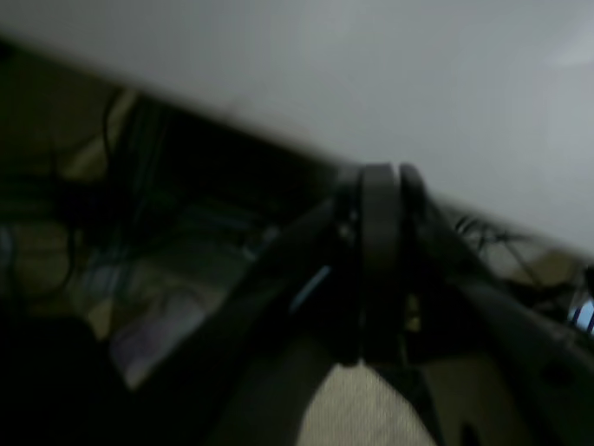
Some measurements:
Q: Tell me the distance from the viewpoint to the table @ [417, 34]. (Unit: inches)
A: 5.1 inches
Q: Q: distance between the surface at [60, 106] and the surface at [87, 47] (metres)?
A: 0.613 metres
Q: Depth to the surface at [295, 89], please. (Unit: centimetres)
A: 13.7 centimetres
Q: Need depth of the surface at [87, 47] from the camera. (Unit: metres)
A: 0.149 metres
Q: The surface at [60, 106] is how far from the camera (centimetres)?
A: 69.7 centimetres
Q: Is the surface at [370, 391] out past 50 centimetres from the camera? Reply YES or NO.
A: YES
